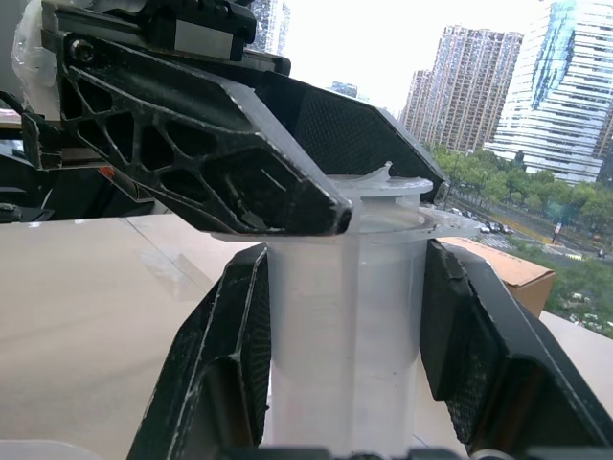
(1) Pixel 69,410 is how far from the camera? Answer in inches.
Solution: roughly 9.5 inches
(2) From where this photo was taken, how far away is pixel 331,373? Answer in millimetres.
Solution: roughly 87 millimetres
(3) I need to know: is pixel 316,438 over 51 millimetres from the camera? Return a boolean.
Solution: true
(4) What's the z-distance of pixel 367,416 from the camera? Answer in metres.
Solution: roughly 0.090 metres
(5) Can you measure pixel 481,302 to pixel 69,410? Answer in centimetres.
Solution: roughly 27.1 centimetres
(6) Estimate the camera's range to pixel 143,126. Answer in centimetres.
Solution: roughly 7.5 centimetres
